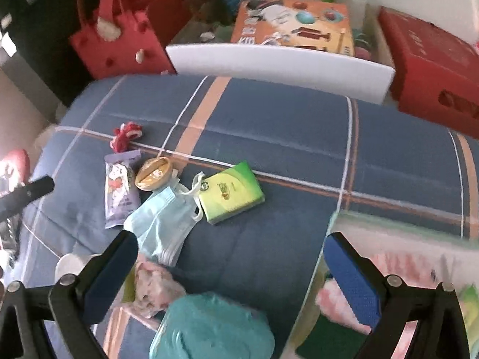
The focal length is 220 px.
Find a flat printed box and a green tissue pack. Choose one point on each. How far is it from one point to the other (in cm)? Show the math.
Flat printed box: pixel (296, 27), depth ≈ 35.3 cm
Green tissue pack: pixel (230, 193), depth ≈ 23.3 cm
Difference across the image ≈ 32.1 cm
Depth difference = 35.3 - 23.3 = 12.0 cm
Distance = √(difference across the image² + depth difference²) = √(32.1² + 12.0²) = 34.3 cm
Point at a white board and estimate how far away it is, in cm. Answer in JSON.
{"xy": [279, 71], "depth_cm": 34.5}
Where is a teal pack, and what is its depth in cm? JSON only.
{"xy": [214, 336], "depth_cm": 11.9}
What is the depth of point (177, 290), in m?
0.174
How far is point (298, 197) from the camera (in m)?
0.239
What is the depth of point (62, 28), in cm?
38.5
